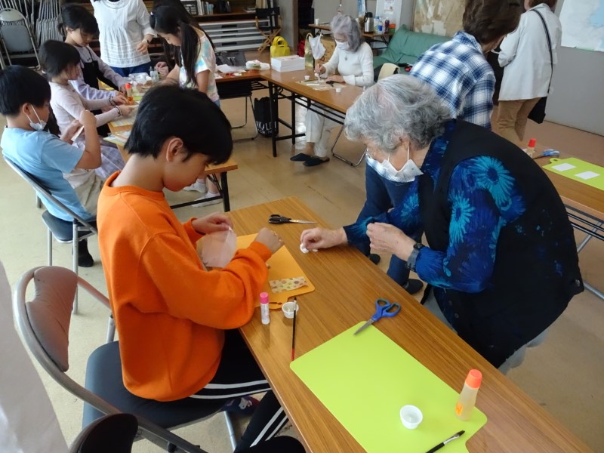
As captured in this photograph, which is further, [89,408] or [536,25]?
[536,25]

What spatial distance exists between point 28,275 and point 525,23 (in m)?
3.54

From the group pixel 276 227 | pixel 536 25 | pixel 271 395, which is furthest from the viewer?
pixel 536 25

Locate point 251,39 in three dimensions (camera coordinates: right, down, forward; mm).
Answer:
(-1108, -4123, 8969)

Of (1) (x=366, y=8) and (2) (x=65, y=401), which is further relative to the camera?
(1) (x=366, y=8)

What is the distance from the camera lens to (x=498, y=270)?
1108 millimetres

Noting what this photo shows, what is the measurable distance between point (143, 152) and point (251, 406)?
3.72 ft

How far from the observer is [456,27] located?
5.65m

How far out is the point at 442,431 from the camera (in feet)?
2.63

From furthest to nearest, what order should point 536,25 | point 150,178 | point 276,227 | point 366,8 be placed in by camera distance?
1. point 366,8
2. point 536,25
3. point 276,227
4. point 150,178

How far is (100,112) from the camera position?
2934mm

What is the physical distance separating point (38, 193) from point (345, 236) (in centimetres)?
144

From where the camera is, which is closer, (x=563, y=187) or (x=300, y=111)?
(x=563, y=187)

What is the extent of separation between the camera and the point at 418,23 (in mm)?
6258

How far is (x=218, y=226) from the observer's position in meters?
1.36

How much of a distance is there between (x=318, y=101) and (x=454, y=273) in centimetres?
244

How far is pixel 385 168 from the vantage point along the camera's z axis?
1250 millimetres

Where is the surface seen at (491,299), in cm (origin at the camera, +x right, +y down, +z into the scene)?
(54, 21, 115)

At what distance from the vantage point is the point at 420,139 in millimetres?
1077

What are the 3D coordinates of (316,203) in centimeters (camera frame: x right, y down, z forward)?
(12, -19, 329)

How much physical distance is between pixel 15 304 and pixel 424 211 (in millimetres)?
1052

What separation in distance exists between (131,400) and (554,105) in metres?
5.60

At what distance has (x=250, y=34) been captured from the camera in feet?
29.3
